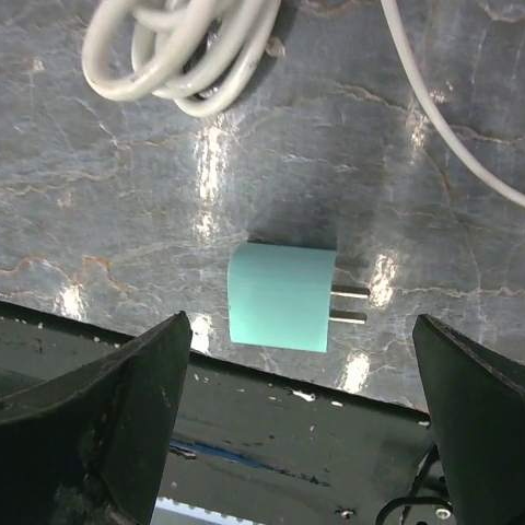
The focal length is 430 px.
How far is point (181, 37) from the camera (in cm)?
12.1
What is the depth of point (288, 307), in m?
0.172
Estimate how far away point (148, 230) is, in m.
0.197
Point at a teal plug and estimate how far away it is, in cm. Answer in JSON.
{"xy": [279, 284], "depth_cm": 16.9}
